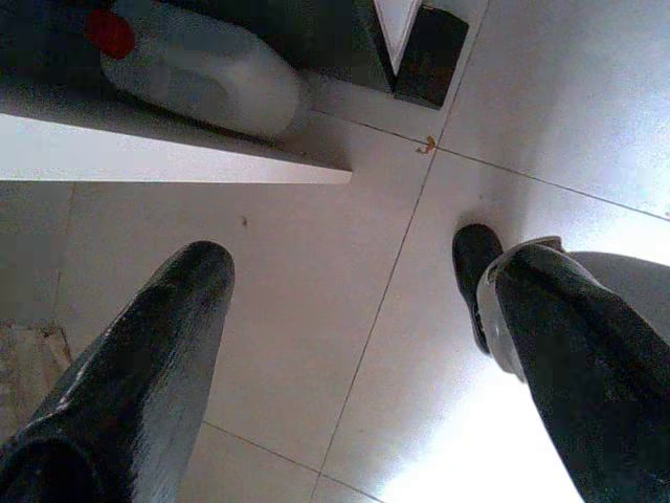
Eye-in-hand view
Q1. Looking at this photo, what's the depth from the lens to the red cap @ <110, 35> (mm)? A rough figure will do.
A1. 418 millimeters

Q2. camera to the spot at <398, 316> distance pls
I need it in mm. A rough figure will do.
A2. 658 millimeters

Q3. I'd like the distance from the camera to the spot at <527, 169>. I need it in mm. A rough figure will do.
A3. 600 millimeters

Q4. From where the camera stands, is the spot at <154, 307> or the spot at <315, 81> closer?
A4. The spot at <154, 307>

